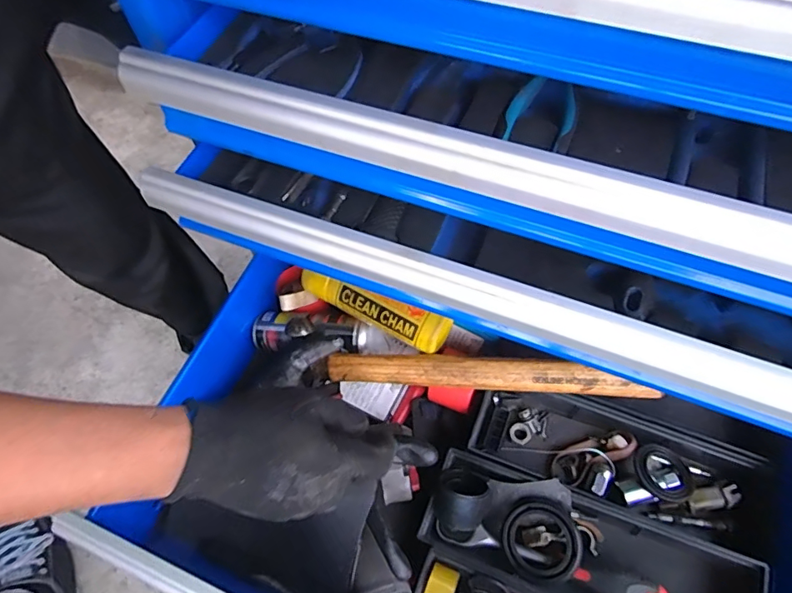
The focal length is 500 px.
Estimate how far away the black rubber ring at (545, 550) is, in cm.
47.3
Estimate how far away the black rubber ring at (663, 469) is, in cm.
49.6
